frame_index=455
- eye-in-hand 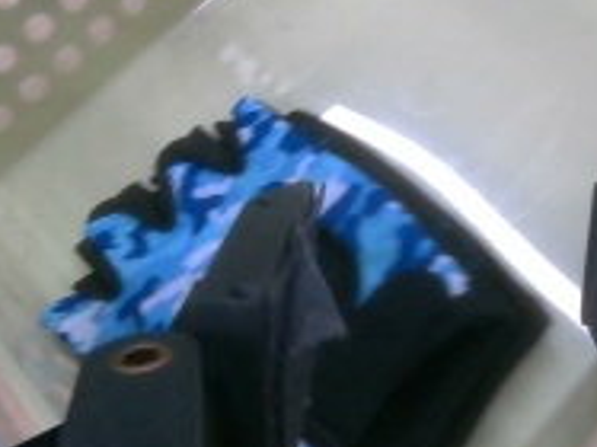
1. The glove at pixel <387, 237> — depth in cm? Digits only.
18.3
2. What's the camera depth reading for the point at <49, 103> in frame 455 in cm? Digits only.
25.3
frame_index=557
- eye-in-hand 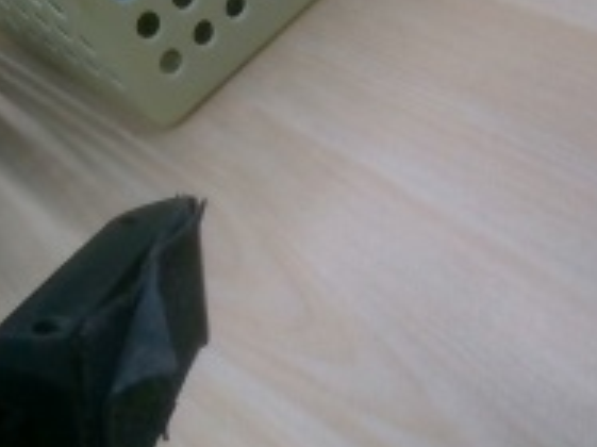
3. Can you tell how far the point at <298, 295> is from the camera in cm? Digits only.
18.9
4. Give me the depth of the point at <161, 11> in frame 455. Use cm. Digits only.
25.9
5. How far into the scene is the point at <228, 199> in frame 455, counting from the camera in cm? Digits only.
20.6
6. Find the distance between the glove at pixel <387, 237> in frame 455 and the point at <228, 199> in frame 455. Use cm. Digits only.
5.1
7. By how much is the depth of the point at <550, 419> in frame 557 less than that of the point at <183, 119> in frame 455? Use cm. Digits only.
10.0
